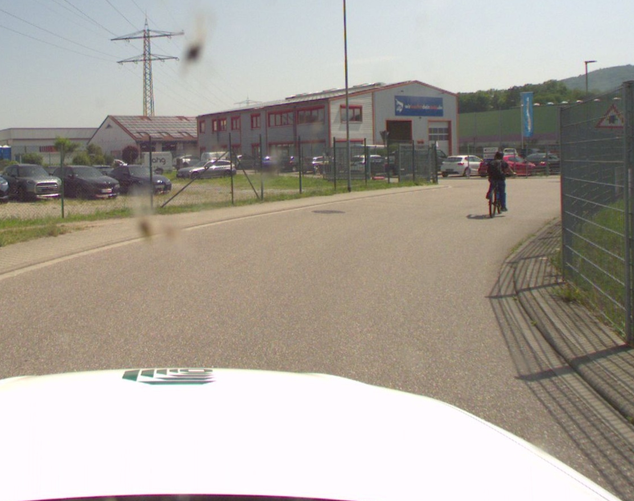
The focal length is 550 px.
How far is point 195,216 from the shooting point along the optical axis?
13.1 metres

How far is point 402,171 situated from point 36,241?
2134cm

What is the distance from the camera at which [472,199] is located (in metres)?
20.3

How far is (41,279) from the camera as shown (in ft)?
20.8

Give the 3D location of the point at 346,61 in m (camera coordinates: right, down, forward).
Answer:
(1.08, -7.11, 21.42)

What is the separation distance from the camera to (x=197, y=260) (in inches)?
320

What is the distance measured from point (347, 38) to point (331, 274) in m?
15.9

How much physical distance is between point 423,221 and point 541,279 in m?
6.23

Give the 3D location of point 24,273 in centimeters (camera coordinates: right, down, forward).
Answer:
(-380, 38, 670)

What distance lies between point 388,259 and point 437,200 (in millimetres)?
10983

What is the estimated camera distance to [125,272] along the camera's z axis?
7.04m

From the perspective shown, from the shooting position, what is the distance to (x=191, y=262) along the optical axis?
7864mm

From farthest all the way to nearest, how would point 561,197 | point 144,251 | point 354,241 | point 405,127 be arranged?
point 405,127
point 354,241
point 144,251
point 561,197

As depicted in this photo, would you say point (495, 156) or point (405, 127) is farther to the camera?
point (405, 127)

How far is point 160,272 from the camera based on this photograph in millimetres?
7175

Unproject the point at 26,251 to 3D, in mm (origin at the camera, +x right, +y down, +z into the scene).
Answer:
(-4465, 106, 7901)

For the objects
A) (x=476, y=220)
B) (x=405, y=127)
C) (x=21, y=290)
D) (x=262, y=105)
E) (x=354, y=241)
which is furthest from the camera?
(x=405, y=127)

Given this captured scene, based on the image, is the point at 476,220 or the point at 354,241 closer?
the point at 354,241

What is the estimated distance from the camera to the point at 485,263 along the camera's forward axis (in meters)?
9.04

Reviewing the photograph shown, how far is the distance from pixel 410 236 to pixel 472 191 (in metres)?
13.1

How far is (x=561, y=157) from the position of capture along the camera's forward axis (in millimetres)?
7545

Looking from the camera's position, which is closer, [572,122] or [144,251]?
[572,122]

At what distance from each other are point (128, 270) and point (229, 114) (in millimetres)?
58699
